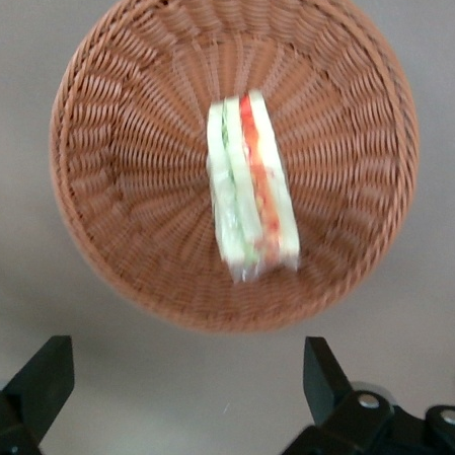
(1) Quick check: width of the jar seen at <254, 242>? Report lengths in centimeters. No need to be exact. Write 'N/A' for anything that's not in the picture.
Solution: N/A
(2) Locate the round reddish-brown wicker basket with one point. Write 'N/A' for anything that's not in the picture.
Solution: <111, 151>
(3) Locate a sandwich and estimate the distance from the camera (centimeters). Write 'N/A' for anything that's not in the picture.
Solution: <250, 186>, 27 centimeters
